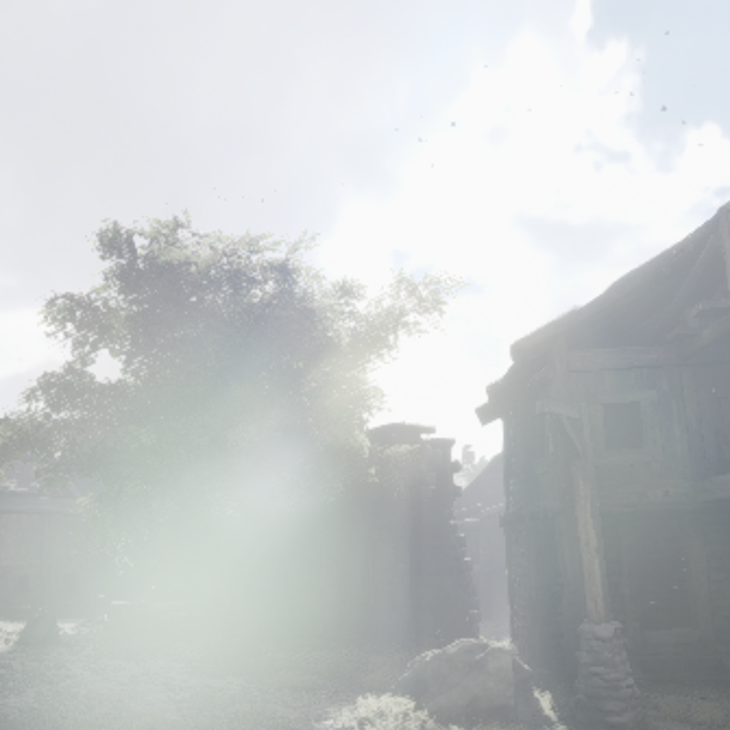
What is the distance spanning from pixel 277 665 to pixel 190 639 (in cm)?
669

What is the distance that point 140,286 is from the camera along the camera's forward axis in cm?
1709

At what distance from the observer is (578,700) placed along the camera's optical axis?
10.7m

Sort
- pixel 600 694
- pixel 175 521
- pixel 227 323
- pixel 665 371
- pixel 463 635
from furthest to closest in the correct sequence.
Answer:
pixel 175 521
pixel 463 635
pixel 227 323
pixel 665 371
pixel 600 694

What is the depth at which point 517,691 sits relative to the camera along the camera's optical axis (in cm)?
1101

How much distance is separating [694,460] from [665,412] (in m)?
1.04

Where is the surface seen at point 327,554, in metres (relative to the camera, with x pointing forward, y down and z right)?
(22.38, 6.31, -1.26)

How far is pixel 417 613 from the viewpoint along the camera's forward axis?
77.4 ft

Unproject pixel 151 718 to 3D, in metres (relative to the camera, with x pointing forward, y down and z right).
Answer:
(9.68, 5.24, -3.16)

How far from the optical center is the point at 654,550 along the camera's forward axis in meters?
17.9

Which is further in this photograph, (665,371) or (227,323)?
(227,323)

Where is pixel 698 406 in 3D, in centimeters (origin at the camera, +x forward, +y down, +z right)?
(1400, 89, 642)

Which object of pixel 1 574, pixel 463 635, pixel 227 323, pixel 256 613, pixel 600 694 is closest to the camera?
pixel 600 694

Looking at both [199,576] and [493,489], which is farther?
[493,489]

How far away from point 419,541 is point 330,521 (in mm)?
3592

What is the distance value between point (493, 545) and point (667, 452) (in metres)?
22.6

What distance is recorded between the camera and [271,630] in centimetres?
2228

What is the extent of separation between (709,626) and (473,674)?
22.4 feet

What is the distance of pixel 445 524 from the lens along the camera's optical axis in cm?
2370

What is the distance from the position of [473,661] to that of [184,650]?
9.65m

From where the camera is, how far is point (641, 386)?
14.2m

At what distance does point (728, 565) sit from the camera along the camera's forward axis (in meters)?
15.2

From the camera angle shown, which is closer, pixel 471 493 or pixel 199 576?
pixel 199 576
